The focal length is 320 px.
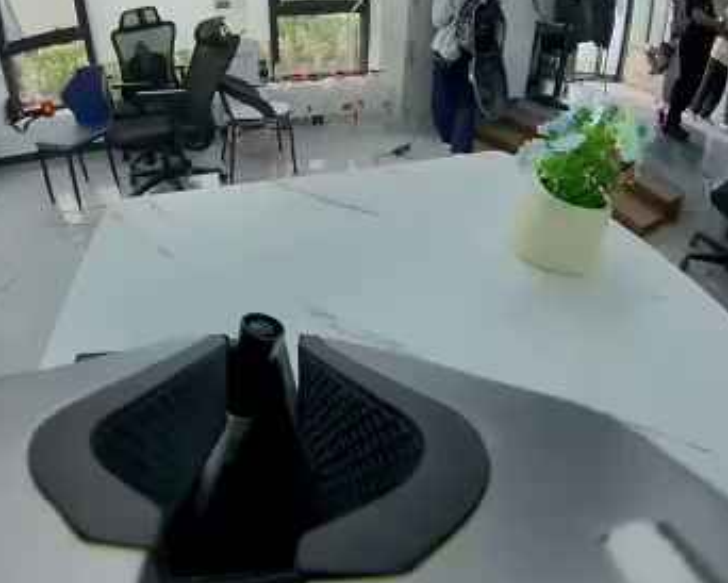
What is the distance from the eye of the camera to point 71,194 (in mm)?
1487

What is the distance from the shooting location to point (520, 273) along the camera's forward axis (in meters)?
0.364

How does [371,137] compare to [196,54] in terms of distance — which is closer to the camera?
[196,54]

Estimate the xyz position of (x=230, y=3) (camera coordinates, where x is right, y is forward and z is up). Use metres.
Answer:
(-0.818, 1.492, 1.975)

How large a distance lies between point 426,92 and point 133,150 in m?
2.299

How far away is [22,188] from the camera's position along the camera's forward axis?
1.417 meters

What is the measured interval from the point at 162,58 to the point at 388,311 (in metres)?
2.551

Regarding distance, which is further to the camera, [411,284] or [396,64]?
[396,64]

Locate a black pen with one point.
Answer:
[256, 362]

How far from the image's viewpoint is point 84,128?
4.298ft

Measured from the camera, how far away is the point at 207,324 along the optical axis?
26.2cm

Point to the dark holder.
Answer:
(228, 543)

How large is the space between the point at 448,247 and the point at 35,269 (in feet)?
5.975

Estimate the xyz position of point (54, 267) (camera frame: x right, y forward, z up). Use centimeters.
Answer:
(-147.2, 112.4, 0.3)

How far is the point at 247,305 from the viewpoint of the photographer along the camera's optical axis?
28.6cm

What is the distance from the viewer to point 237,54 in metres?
1.768

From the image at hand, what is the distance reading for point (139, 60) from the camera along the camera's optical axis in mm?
1515

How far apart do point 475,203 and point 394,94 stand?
242.5 cm

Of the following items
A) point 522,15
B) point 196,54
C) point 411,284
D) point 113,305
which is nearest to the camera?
point 113,305
